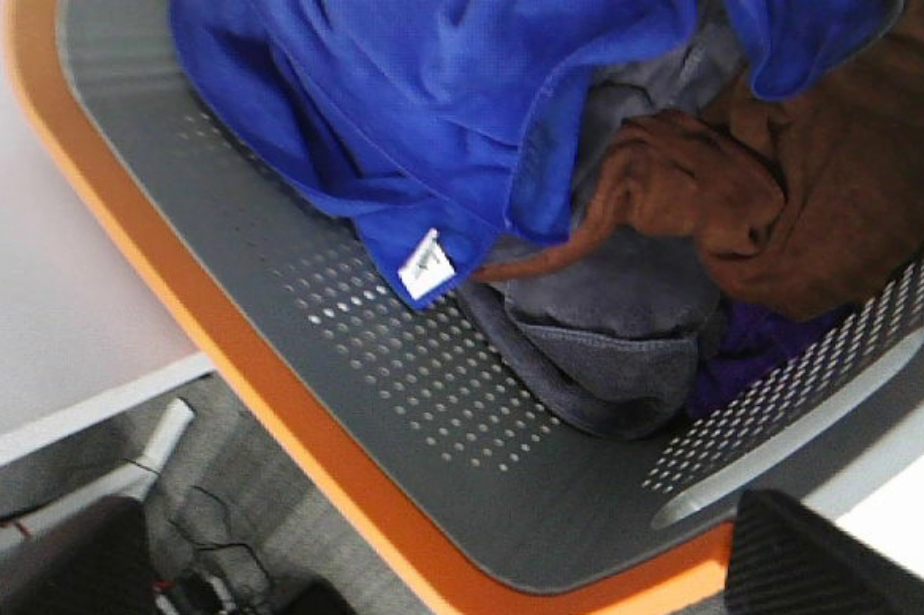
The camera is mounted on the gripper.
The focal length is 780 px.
Which direction and how far sideways to align the fingertips with the towel @ (x=412, y=111)?

0.9cm to the left

Work out how far left or right the grey cloth @ (x=616, y=332) is from the claw.
1. 8.7cm to the right 2. 8.7cm to the left

1. 8.7cm to the right

In the wrist camera, up or down from the end effector centerline, how far is the brown cloth @ (x=758, y=190)?

1.5cm up

Relative to the gripper, is the brown cloth @ (x=758, y=190) on the left?
1. No 2. Yes

1. No

How far are you from the grey basket @ (x=412, y=397)? Measure from the fingertips.
1. 24.6cm 2. 5.4cm 3. 14.9cm 4. 9.0cm

1. 24.6cm

fingertips to the grey cloth @ (x=616, y=332), forward component along the gripper's axis only?
1. 24.1cm 2. 16.6cm

1. 24.1cm

